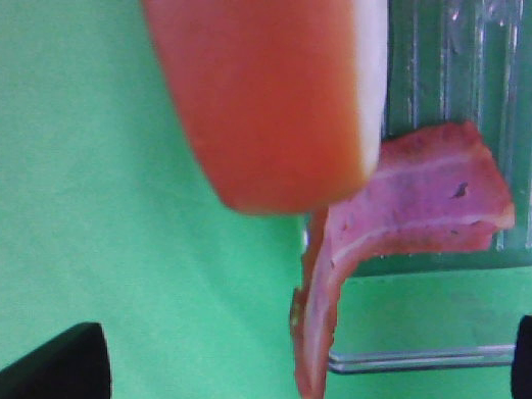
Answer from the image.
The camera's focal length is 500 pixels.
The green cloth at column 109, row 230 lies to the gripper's left.
